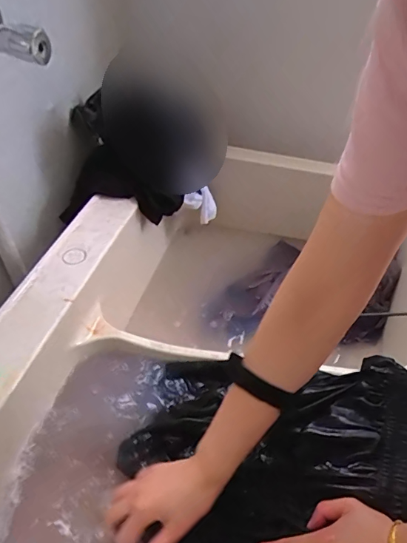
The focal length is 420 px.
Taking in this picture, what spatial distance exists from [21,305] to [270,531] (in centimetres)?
41.9

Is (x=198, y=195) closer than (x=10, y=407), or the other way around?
(x=10, y=407)

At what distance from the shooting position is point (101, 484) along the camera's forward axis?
1.652ft

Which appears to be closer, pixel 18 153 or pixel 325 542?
pixel 325 542

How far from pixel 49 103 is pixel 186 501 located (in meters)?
0.680

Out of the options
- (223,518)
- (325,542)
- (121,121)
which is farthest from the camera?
(121,121)

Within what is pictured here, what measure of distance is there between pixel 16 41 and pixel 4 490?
48.3 cm

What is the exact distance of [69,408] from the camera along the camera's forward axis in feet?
1.839

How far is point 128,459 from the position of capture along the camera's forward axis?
50.2 cm

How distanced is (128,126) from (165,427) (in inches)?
23.12

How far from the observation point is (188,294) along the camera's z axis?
83.6 centimetres

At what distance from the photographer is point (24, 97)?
721 mm

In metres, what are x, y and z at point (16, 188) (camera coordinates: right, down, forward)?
(-0.299, -0.128, 0.755)

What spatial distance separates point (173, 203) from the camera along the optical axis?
0.779 m

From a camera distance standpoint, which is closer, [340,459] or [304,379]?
[304,379]

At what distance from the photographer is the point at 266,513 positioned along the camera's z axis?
0.437m

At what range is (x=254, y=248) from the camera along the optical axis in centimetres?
93.6

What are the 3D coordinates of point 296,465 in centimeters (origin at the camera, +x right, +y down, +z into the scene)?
(10.9, 23.0, 46.5)

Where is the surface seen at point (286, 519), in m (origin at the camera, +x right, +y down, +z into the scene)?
(0.090, 0.271, 0.424)

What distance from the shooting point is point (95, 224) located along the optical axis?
71.7cm

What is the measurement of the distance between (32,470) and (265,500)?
0.278 meters

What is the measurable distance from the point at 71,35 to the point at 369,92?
0.583 metres

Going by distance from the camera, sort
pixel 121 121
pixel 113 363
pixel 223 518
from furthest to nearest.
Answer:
pixel 121 121 → pixel 113 363 → pixel 223 518
